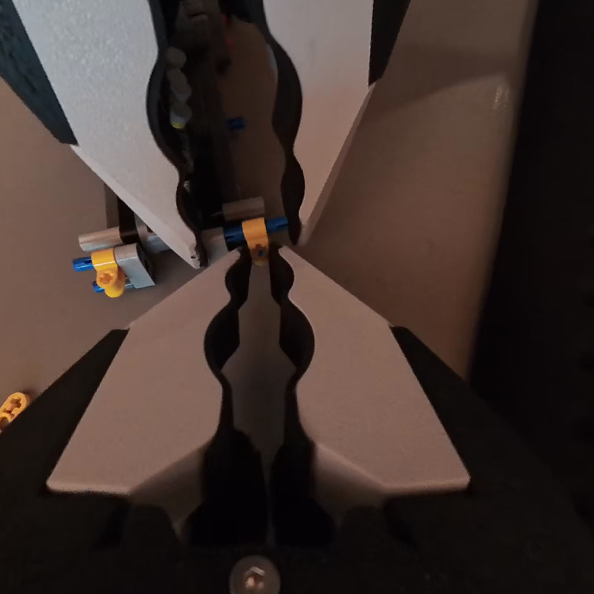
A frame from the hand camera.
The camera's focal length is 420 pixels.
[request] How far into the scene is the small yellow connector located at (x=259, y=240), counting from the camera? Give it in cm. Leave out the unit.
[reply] 14.8
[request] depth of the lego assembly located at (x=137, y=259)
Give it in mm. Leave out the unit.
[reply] 148
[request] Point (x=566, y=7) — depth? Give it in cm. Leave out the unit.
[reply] 20.1
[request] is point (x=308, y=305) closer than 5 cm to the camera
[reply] no
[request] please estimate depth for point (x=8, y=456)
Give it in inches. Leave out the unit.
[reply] 2.6
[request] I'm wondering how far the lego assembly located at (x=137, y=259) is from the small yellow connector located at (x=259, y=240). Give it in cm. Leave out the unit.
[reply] 4.4
